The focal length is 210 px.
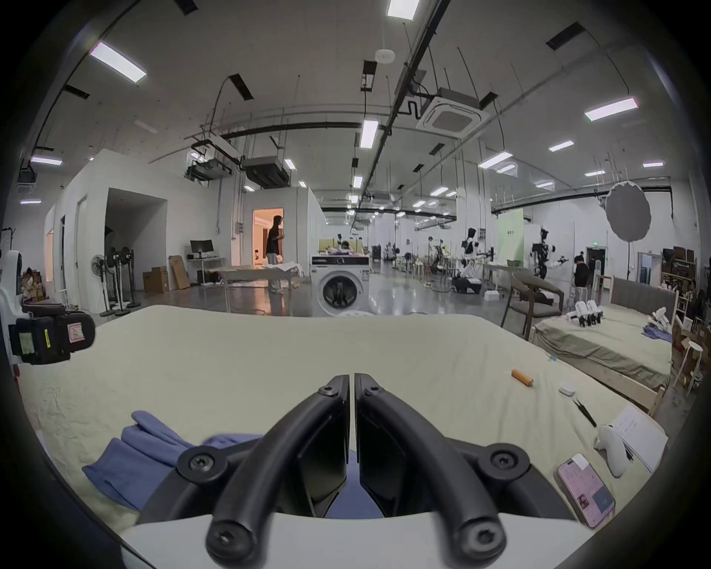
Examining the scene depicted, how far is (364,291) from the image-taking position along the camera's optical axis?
2.169 m

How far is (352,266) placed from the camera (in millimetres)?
2109

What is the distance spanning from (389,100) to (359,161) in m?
4.042

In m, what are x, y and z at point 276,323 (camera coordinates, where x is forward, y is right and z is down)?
(0.905, -0.364, 0.176)

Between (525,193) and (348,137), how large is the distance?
29.571 ft

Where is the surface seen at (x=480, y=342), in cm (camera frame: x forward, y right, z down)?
(69.8, 47.9, 22.0)

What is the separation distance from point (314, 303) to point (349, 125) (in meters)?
4.097

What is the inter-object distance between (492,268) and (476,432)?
5.203 m

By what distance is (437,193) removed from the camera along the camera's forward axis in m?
7.737

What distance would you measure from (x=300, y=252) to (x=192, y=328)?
6.403 metres

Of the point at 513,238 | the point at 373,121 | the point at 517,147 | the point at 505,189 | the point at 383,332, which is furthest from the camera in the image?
the point at 505,189

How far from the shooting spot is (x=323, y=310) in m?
2.156

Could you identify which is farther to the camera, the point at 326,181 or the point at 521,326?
the point at 326,181

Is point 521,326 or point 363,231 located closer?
point 521,326

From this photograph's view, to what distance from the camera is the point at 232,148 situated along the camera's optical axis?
3751 mm

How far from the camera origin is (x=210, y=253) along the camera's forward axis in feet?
18.000

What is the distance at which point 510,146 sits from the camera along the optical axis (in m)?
5.383

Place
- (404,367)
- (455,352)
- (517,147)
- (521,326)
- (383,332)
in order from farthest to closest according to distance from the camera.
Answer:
(517,147) > (521,326) > (383,332) > (455,352) > (404,367)

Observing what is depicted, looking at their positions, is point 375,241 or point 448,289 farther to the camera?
point 375,241

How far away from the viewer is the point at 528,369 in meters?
0.471

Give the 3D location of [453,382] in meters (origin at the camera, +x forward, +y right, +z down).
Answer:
(0.473, 0.254, 0.252)

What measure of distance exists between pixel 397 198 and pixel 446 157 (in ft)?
10.702

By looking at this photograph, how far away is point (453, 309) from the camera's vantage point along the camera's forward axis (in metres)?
3.296
